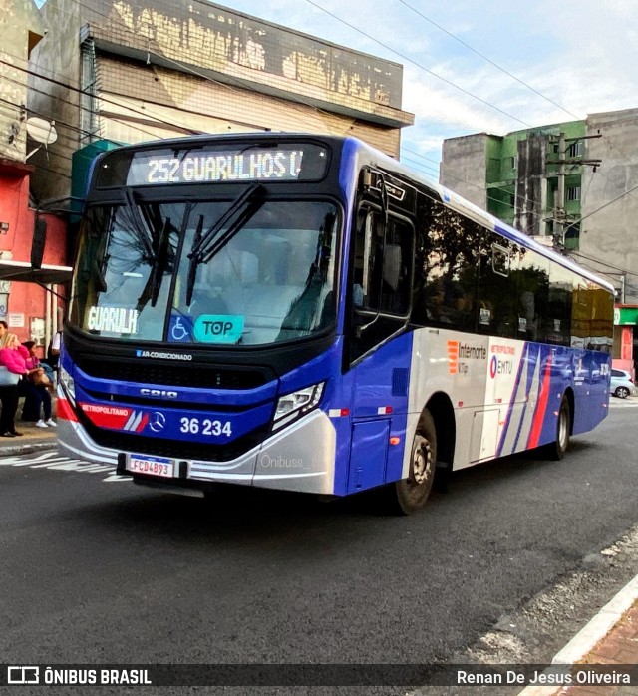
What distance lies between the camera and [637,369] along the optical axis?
48.3 metres

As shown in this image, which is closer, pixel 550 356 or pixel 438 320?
pixel 438 320

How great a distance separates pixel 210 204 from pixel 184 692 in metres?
3.65

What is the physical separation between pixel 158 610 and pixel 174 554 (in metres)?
1.14

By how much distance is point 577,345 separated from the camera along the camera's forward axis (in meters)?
12.5

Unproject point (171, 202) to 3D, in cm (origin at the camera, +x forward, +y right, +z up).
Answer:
(605, -119, 118)

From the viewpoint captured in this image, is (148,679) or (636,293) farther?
(636,293)

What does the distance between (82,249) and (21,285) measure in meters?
14.6

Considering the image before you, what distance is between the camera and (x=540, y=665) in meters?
4.14

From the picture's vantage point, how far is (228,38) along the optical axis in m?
23.5

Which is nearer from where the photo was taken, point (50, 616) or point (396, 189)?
point (50, 616)

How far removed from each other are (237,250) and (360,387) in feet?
4.66

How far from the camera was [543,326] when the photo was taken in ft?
35.1

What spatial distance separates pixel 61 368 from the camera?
20.9 ft

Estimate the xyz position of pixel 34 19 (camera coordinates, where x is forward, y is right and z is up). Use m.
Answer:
(19.78, -7.55, 8.72)

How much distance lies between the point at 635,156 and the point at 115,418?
161 feet

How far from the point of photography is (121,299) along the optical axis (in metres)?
6.10

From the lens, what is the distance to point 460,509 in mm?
7980

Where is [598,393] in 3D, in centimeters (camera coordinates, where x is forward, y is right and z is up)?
(1410, 529, -86)

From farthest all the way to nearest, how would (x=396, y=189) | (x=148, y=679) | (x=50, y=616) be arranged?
1. (x=396, y=189)
2. (x=50, y=616)
3. (x=148, y=679)

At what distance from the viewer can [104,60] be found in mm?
21156

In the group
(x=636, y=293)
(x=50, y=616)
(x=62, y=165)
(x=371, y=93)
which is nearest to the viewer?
(x=50, y=616)

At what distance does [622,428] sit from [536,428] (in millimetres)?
8725
